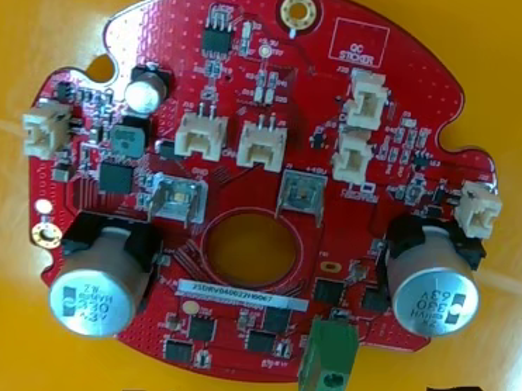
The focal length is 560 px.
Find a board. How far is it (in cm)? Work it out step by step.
Pixel: (263, 176)
Edge pixels: (34, 99), (479, 268)
Apparent span = √((479 - 34)² + (268 - 99)²) = 476 px
Physical span ≈ 8.9 cm
Distance from the camera = focal length × physical span / apparent span = 560 × 8.9 / 476 = 10.5 cm
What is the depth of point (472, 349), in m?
0.132
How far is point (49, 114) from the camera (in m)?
0.098
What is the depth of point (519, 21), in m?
0.111
